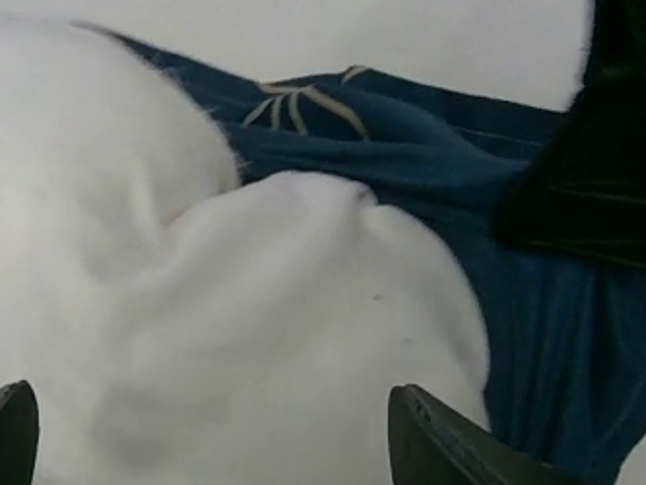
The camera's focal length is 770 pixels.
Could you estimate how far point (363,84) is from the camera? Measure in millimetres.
441
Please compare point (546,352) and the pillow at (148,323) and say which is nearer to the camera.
pillow at (148,323)
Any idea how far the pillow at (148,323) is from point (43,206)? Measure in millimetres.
45
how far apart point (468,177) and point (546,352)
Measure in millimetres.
74
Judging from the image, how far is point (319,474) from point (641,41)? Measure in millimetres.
146
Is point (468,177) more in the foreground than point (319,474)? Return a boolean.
false
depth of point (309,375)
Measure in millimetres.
233
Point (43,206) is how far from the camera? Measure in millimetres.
216
